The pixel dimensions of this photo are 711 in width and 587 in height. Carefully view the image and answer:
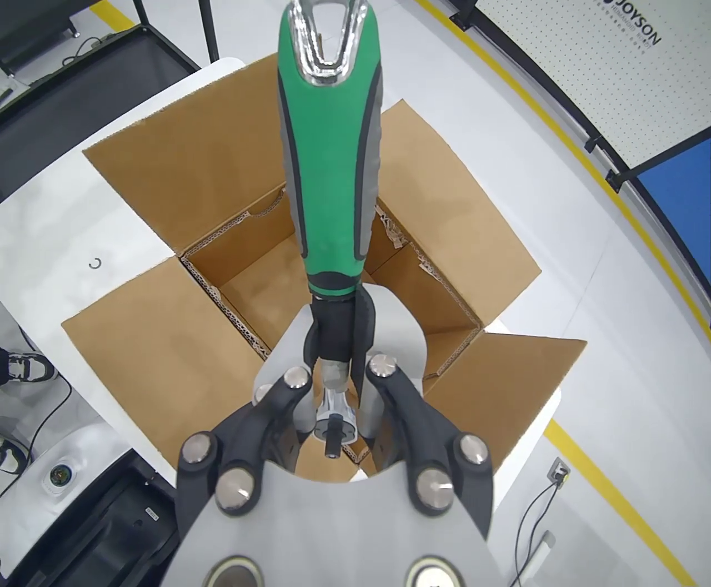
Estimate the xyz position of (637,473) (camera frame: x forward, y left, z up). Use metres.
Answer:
(1.392, -1.627, -1.020)

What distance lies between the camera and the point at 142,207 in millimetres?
231

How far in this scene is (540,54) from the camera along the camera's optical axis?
5.129 ft

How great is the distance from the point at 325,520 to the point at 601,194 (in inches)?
97.73

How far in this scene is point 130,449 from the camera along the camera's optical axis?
606 mm

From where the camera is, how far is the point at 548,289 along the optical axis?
4.783 ft

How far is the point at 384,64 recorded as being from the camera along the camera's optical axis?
1.475 meters

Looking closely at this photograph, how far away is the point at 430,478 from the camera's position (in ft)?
0.200

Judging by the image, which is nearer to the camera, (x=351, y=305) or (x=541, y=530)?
(x=351, y=305)

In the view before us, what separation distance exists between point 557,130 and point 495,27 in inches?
31.54

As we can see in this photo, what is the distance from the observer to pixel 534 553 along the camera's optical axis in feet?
3.809

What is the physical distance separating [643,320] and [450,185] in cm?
215.2

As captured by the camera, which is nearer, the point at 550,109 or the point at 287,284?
the point at 287,284

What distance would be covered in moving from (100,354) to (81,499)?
635 mm

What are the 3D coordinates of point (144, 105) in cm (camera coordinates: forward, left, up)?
(46.1, 38.9, 35.0)

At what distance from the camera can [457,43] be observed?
5.447 ft

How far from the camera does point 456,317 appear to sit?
38.0 cm

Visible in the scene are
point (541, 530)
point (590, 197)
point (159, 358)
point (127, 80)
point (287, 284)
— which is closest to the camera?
point (159, 358)

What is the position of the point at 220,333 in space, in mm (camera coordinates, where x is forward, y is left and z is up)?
(277, 137, -42)

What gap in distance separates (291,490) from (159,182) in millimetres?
271

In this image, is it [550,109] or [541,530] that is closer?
[541,530]

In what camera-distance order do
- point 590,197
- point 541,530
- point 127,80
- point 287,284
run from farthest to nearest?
point 590,197 → point 541,530 → point 127,80 → point 287,284

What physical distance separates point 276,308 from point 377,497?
410 millimetres
